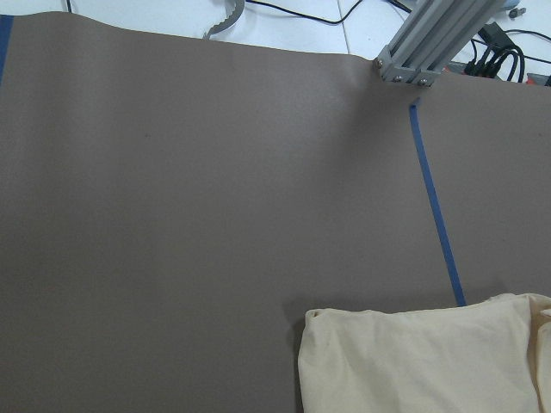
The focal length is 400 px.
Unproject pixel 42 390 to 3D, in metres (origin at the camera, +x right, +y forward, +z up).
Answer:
(-0.148, 0.252, -0.115)

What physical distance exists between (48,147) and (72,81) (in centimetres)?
6.7

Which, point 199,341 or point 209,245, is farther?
point 209,245

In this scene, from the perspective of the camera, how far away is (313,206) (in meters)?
0.360

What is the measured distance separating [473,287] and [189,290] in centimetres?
26.2

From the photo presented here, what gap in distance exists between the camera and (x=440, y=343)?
1.023ft

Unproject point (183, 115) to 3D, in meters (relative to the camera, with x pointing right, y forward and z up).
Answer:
(-0.082, 0.358, 0.083)

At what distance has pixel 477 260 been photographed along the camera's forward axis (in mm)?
390

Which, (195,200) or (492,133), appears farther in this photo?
(492,133)

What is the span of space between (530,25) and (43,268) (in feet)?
2.934

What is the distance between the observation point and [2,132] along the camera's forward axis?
0.307 meters

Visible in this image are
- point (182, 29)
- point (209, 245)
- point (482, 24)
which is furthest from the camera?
point (182, 29)

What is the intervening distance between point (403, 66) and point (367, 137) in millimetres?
94

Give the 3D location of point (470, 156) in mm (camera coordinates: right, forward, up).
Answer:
(214, 441, 58)

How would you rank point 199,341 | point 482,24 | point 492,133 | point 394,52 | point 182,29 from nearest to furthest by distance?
point 199,341
point 482,24
point 394,52
point 492,133
point 182,29

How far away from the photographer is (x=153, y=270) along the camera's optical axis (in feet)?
0.983

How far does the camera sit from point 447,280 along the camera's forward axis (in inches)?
14.59

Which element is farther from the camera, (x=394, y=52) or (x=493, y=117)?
(x=493, y=117)

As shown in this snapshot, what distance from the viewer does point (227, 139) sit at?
1.185 feet

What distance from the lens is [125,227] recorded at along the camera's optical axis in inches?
12.04

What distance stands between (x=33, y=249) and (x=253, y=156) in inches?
7.38

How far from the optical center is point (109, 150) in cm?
32.6

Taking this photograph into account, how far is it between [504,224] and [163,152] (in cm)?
34.9
